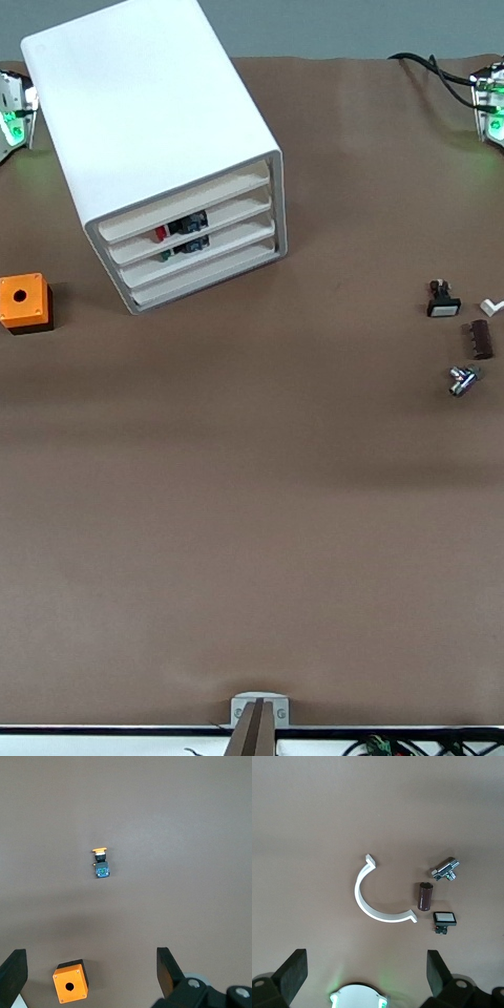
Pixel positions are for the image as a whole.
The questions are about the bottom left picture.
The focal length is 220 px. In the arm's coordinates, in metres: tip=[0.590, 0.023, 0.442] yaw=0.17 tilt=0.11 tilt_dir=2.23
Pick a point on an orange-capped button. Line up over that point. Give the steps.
Orange-capped button: pixel (100, 862)
Going straight down, the gripper lands at: (109, 889)
Gap right in the image ≈ -0.021 m
Gap up in the image ≈ 0.075 m
Image right, in the arm's axes = (cos(yaw), sin(yaw)) = (cos(0.17), sin(0.17)) = (0.986, 0.169)
Image up, in the arm's axes = (-sin(yaw), cos(yaw)) = (-0.169, 0.986)
Move = gap right · image right + gap up · image up = -0.021 · (0.986, 0.169) + 0.075 · (-0.169, 0.986) = (-0.033, 0.070) m
Goal = tip + move = (0.590, 0.023) + (-0.033, 0.070) = (0.557, 0.093) m
Length of the move = √((-0.033)² + 0.070²) = 0.077 m
Lined up to begin with (within 0.02 m)? 0.077 ≥ 0.02, so no
